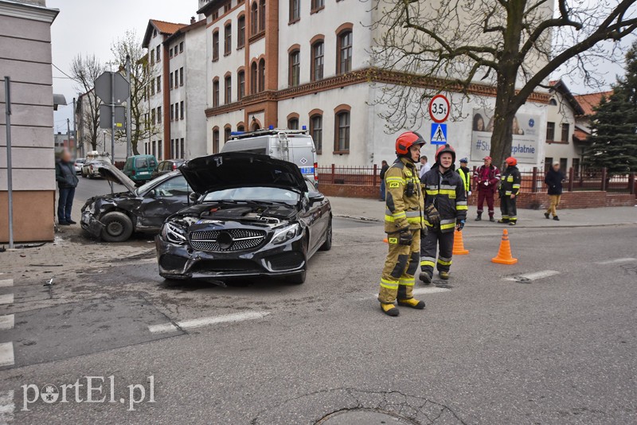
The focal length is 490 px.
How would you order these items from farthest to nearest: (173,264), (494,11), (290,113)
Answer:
(290,113), (494,11), (173,264)

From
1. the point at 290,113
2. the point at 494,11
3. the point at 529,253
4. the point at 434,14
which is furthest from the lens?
the point at 290,113

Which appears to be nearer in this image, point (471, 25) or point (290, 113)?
point (471, 25)

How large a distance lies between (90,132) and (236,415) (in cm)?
2087

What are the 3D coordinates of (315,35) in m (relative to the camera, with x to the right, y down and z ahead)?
(-0.15, -9.61, 26.72)

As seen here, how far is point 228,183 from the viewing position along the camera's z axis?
753cm

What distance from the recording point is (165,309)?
5.34 meters

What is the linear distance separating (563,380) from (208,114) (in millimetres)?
39174

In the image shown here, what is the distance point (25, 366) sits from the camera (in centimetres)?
381

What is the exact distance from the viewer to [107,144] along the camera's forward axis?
128 feet

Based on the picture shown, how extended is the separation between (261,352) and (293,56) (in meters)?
27.2

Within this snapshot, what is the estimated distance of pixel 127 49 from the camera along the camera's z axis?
4006cm

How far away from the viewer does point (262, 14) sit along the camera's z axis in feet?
104

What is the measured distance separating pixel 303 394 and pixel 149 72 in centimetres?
4352

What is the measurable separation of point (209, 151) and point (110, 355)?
38.1 meters

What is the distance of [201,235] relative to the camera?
5.98 metres

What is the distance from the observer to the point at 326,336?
4.51m

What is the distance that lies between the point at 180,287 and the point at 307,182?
2.97 metres

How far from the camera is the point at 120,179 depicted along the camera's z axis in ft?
31.3

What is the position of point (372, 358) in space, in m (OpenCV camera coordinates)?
(0.43, 1.18, 3.98)

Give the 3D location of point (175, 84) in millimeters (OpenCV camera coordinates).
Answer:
(-13400, -11981, 46188)

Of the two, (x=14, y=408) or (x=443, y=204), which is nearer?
(x=14, y=408)

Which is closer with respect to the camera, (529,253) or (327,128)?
(529,253)
